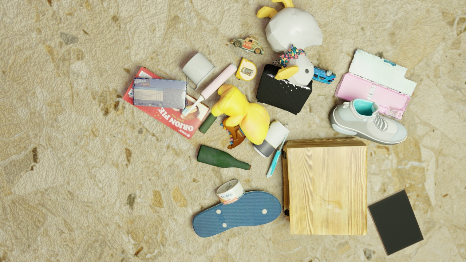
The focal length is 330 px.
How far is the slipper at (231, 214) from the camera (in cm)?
109.7
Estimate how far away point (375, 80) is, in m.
1.04
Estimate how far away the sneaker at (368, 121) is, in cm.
100.8
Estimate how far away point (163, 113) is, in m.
0.98
